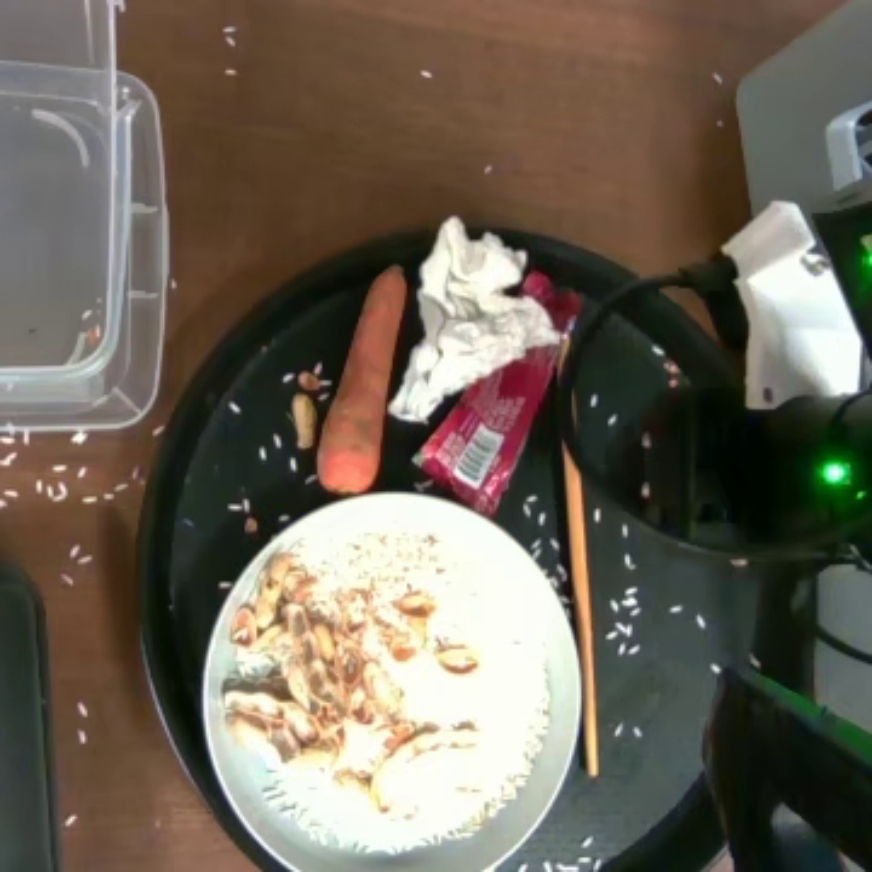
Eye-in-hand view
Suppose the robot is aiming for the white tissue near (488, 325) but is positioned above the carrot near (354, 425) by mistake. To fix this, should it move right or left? Right
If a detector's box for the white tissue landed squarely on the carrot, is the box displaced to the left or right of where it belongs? Left
